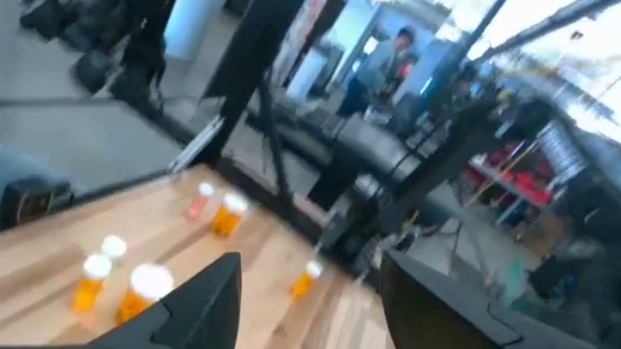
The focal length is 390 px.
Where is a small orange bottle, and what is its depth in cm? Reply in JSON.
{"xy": [96, 266], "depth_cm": 39.2}
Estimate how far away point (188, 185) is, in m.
0.755
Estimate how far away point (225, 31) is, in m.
4.081
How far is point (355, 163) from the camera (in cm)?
116.0
